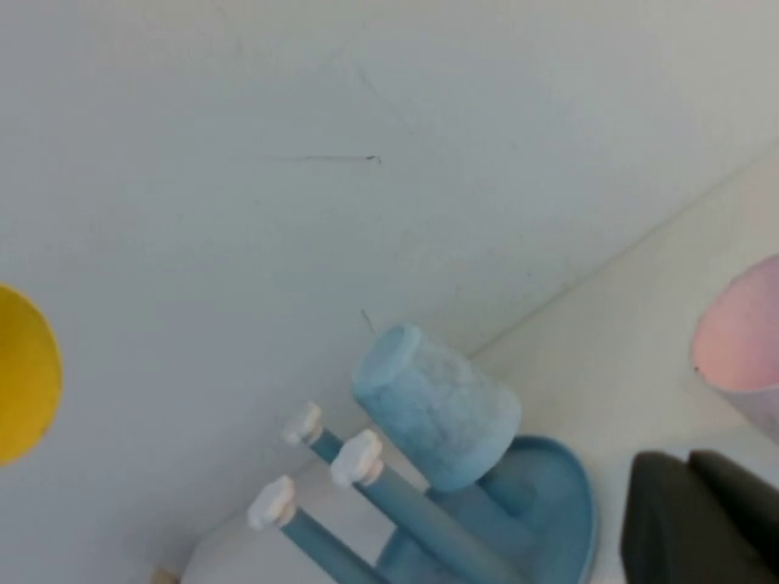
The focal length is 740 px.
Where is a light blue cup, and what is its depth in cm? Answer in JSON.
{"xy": [450, 419], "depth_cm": 42.2}
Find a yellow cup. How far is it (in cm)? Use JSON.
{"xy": [31, 365], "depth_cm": 30.3}
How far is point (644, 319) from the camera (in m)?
0.53
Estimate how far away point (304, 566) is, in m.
0.64
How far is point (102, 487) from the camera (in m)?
0.83
